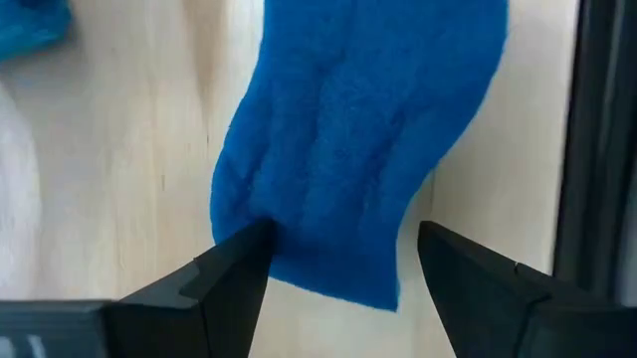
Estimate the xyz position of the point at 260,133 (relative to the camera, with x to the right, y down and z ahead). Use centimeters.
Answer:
(-1.8, -1.4, 9.5)

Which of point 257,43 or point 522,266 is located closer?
point 522,266

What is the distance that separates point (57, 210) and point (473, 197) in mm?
145

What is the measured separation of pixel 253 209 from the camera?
101 mm

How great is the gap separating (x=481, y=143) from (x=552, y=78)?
0.031m

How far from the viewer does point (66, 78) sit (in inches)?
4.01

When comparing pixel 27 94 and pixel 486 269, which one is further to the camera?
pixel 27 94

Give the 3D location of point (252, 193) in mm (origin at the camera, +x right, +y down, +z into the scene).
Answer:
(-21, 4, 100)

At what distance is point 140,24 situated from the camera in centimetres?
9.9

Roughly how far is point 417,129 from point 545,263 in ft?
0.250

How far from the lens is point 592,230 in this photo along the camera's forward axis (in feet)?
0.379

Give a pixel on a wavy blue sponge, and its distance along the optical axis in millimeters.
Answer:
(347, 139), 94 millimeters

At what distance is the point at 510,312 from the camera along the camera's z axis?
64 millimetres

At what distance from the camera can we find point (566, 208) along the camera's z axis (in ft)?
0.374

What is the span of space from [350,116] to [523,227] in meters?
0.076

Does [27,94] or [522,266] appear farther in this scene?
[27,94]

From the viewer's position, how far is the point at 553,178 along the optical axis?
0.111 metres

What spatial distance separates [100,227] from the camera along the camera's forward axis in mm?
112
